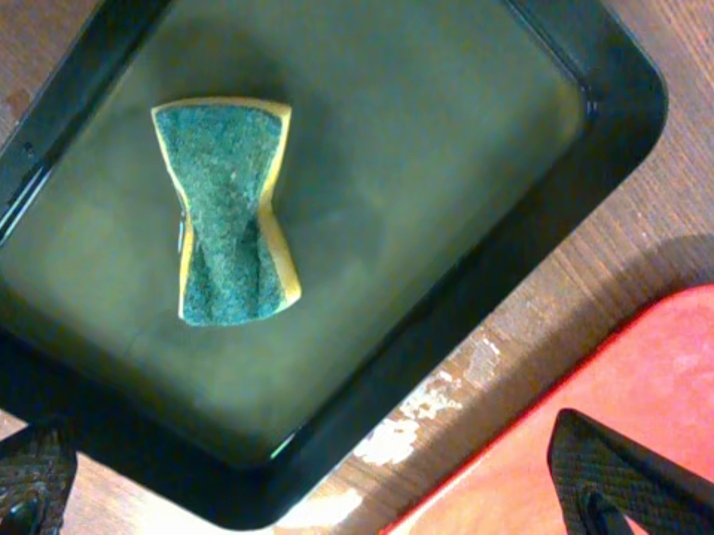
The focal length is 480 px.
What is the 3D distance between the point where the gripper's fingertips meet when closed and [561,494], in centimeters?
4.9

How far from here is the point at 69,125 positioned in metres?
0.186

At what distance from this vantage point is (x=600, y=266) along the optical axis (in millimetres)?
263

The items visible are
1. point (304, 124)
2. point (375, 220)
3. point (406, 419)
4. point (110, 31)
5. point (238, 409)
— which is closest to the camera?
point (110, 31)

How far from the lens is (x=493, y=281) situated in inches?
8.67

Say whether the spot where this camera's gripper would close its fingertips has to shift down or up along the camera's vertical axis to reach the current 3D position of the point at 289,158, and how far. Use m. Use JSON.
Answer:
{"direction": "up", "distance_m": 0.082}

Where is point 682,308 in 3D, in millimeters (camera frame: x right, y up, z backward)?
(174, -22, -273)

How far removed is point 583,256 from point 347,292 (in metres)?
0.124

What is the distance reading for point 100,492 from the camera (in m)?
0.257

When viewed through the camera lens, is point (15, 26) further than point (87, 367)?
No

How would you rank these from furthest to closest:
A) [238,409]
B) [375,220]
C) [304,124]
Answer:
[238,409] > [375,220] > [304,124]

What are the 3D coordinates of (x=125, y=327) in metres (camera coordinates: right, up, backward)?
(-0.112, -0.029, -0.224)

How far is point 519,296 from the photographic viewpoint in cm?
26.0

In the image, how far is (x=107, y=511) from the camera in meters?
0.262

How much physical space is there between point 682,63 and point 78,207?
0.921 feet

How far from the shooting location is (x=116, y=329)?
0.223 meters

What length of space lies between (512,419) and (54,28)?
11.75 inches

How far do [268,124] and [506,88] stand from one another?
0.361 ft

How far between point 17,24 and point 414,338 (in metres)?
0.217

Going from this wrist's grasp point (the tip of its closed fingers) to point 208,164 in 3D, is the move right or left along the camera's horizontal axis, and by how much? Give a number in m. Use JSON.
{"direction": "left", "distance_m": 0.046}

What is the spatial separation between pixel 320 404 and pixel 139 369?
0.095 metres

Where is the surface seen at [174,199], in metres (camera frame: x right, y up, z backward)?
(-0.081, 0.030, -0.209)

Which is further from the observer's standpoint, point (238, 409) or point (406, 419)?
point (406, 419)

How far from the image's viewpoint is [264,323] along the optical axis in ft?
0.775

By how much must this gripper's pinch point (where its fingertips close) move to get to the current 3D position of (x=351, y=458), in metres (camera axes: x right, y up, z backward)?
(0.006, -0.076, -0.183)

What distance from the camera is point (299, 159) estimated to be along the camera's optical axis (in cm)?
21.4
